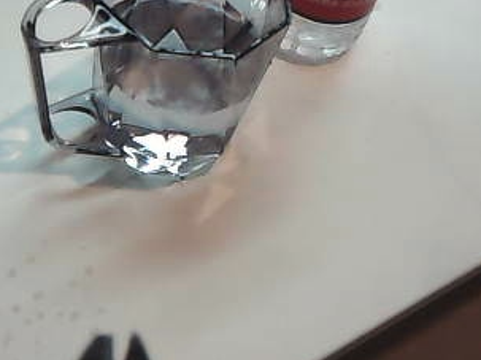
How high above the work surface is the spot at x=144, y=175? Its height is 0.0 inches.
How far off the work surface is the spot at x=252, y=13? It's 3.1 inches up.
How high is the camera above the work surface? It's 11.7 inches up.
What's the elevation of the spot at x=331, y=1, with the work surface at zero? It's 2.3 inches up.
